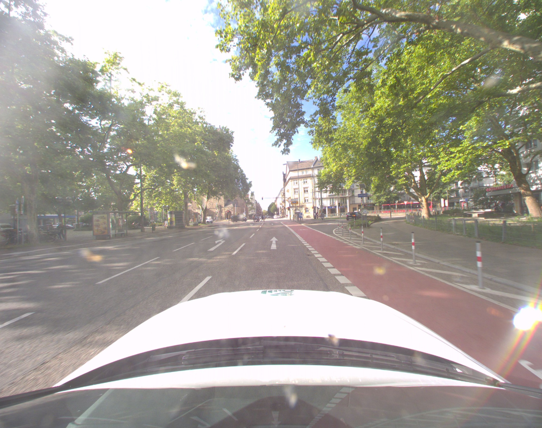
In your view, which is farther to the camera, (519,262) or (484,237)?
(484,237)

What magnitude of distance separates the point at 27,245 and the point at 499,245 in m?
26.1

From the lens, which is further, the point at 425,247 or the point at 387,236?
the point at 387,236

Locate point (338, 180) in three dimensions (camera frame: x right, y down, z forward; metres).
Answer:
(10.59, -5.30, 33.63)

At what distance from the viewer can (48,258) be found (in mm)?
9033

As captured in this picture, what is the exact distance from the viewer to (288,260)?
21.5 ft

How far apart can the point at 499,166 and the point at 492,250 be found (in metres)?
25.1

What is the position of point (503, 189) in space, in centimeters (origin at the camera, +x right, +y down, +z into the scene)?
(2932, -292, 2601)

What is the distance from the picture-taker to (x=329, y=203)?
244ft

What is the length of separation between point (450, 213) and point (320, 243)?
1332 inches

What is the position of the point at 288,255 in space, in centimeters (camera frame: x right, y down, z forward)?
(49, 159, 756)

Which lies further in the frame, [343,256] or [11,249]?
[11,249]

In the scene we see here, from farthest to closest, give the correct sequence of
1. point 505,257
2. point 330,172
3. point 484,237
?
point 330,172 > point 484,237 > point 505,257

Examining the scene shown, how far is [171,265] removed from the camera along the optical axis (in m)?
6.35

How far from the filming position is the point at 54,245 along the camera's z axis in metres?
14.6

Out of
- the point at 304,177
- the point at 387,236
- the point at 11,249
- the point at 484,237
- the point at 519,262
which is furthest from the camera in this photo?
the point at 304,177

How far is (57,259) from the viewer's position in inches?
339

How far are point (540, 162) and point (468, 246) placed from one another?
1101 inches

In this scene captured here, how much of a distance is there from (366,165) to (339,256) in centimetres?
634

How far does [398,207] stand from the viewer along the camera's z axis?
56715mm

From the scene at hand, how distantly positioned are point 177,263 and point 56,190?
28560 millimetres

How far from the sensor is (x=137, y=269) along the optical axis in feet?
20.1

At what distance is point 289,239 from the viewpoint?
1253 cm
